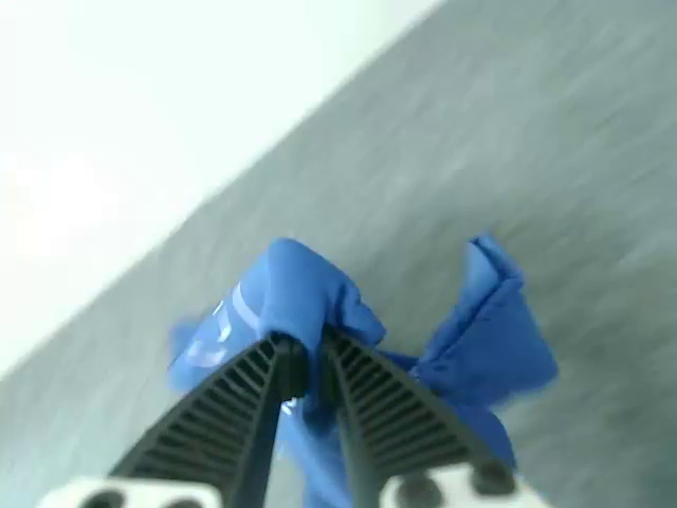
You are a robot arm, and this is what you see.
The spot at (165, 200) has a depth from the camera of 50 centimetres.
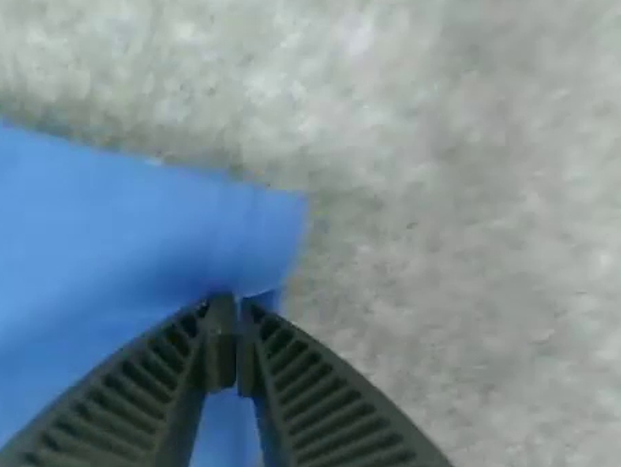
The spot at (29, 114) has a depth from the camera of 14 centimetres.
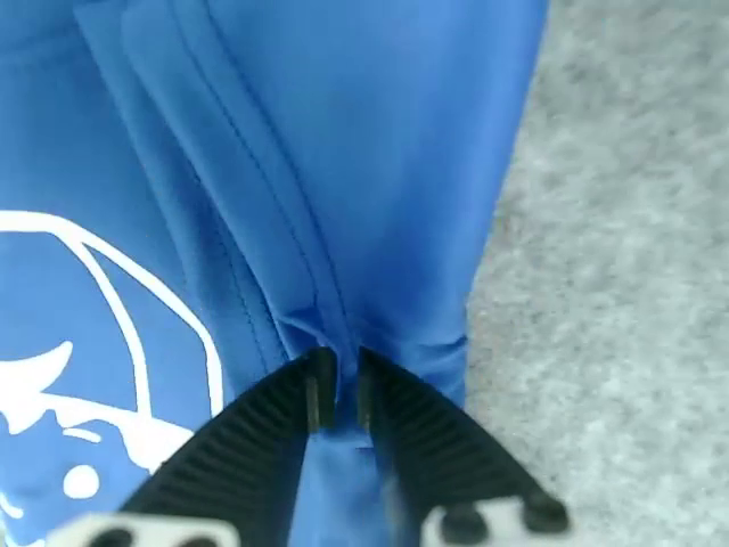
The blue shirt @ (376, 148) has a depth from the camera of 12 centimetres.
